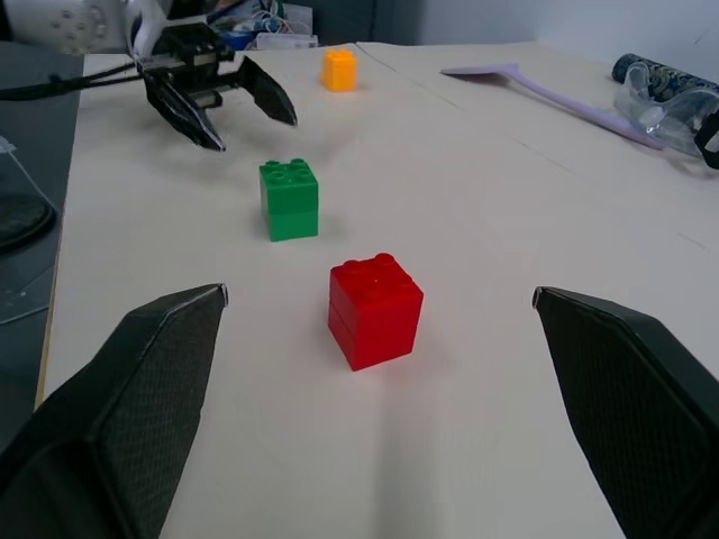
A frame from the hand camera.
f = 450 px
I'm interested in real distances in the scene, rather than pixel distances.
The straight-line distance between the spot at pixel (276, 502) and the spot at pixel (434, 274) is 15 cm.
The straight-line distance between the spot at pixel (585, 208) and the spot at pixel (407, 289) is 22 cm.
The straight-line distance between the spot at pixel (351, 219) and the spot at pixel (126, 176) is 17 cm.
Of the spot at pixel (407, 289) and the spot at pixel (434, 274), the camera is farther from the spot at pixel (434, 274).
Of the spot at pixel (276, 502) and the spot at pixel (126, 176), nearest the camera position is the spot at pixel (276, 502).
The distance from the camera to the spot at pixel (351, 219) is 30 cm.
